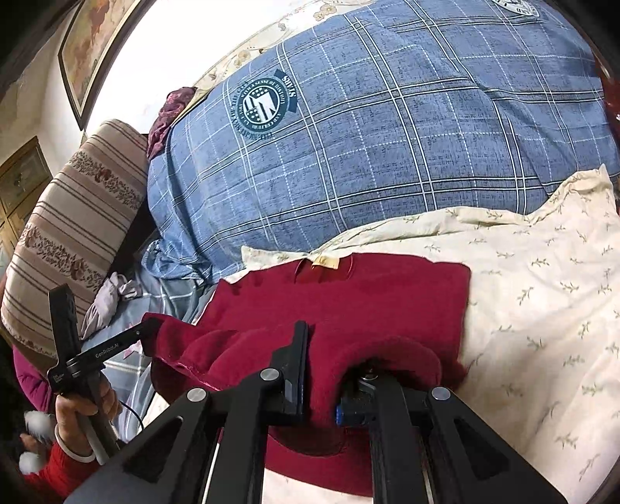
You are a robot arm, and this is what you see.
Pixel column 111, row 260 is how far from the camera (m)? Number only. 0.489
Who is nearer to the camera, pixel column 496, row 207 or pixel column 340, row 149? pixel column 496, row 207
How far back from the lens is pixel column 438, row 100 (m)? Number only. 0.249
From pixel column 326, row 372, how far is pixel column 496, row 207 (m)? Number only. 0.354
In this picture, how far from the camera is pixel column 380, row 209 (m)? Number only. 0.362
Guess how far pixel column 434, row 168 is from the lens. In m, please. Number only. 0.297
